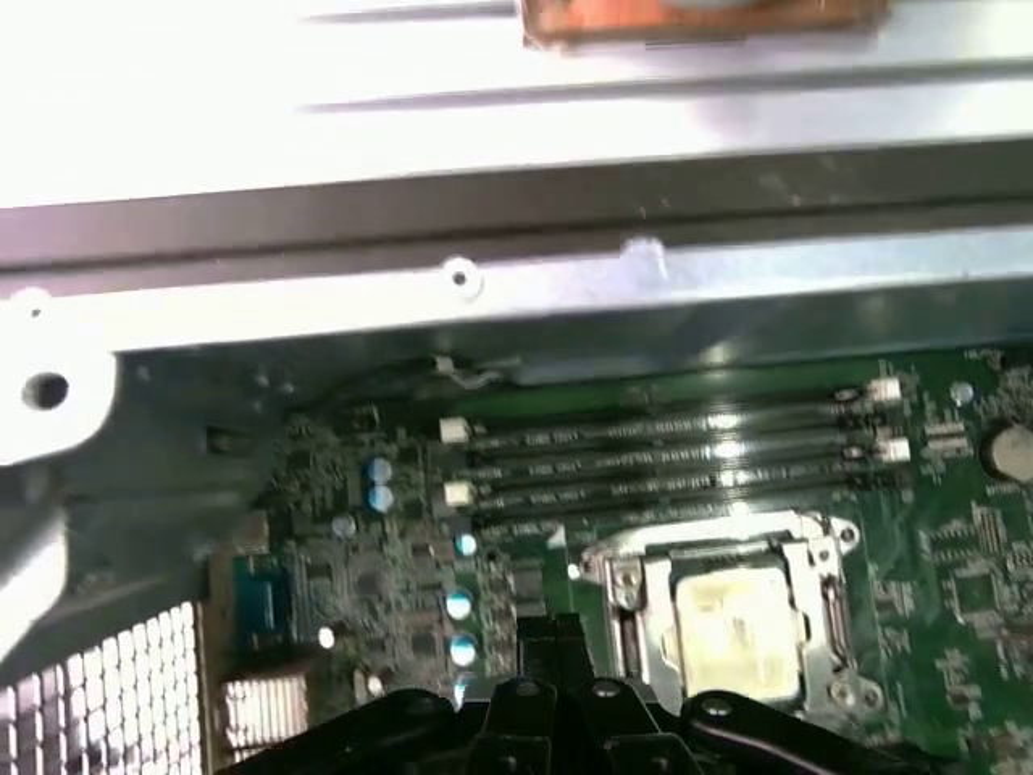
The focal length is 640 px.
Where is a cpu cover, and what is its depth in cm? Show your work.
Pixel: (709, 532)
Edge pixels: (609, 642), (848, 613)
Span in pixels = √((848 - 609)² + (642 - 613)²) = 241 px
True span ≈ 8.3 cm
Depth = focal length · true span / span in pixels = 640 · 8.3 / 241 = 22.0 cm
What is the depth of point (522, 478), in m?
0.22
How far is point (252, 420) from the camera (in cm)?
15.6
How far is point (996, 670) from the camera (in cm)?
22.5
